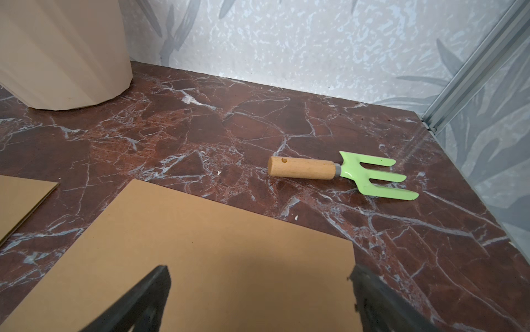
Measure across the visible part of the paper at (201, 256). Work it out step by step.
Actual size ≈ 25.1 cm
Opposite edges: (63, 256), (353, 256)
Size in pixels = 353 − 63 = 290 px
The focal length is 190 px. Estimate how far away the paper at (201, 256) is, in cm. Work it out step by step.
Distance = focal length × actual size ÷ size in pixels = 190 × 25.1 ÷ 290 = 16.4 cm
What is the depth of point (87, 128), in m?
0.25
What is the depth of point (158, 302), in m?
0.09
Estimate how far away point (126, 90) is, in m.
0.32
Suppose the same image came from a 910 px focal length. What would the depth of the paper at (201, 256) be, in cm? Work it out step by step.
Distance = focal length × actual size ÷ size in pixels = 910 × 25.1 ÷ 290 = 78.8 cm
